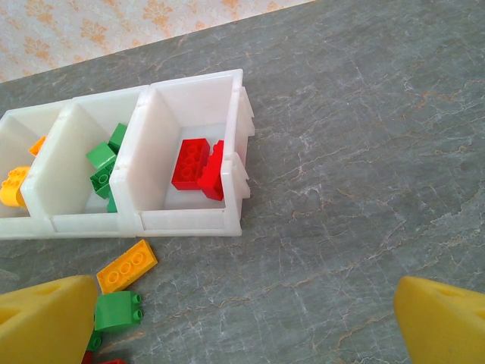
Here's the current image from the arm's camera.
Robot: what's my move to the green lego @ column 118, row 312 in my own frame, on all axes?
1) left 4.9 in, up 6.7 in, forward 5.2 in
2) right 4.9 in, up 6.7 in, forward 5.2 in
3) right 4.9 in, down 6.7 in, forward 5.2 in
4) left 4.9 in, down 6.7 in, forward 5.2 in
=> 4
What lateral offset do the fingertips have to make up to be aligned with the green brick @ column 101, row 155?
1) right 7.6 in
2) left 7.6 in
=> 2
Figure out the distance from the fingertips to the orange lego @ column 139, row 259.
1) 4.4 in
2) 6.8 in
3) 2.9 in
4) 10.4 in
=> 4
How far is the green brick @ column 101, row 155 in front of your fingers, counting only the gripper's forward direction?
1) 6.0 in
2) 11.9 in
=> 2
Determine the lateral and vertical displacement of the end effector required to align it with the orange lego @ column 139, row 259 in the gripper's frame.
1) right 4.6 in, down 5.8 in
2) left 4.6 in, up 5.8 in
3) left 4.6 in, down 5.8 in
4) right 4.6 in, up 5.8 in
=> 3
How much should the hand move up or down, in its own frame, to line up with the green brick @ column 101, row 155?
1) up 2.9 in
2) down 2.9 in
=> 2
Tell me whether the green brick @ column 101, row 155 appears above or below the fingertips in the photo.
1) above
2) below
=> 1
